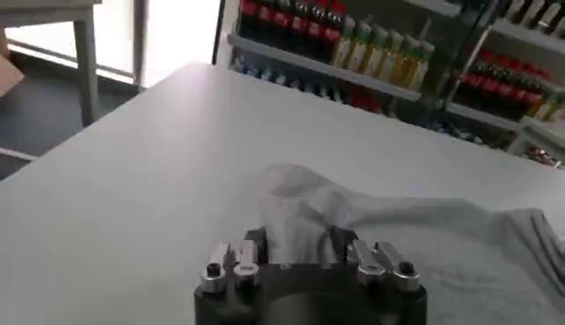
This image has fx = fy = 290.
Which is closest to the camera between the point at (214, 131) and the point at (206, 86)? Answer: The point at (214, 131)
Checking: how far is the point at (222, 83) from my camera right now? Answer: About 51.3 centimeters
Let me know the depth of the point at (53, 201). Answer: About 20.8 centimeters
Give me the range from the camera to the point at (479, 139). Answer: About 142.3 centimeters
